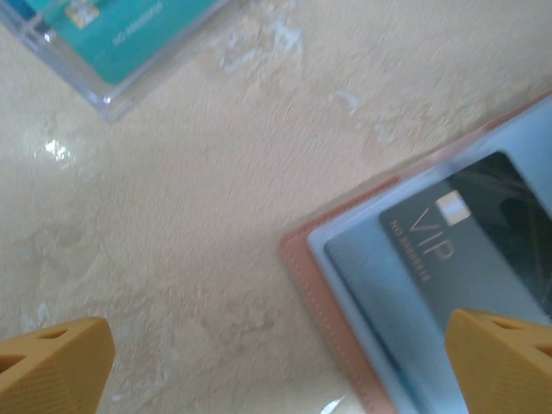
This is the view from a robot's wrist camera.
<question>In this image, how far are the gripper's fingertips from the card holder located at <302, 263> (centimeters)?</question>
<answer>5.0 cm</answer>
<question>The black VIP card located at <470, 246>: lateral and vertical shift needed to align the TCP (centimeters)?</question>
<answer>right: 7.5 cm, up: 0.1 cm</answer>
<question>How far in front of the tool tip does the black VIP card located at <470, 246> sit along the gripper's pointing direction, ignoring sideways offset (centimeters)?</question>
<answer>4.0 cm</answer>
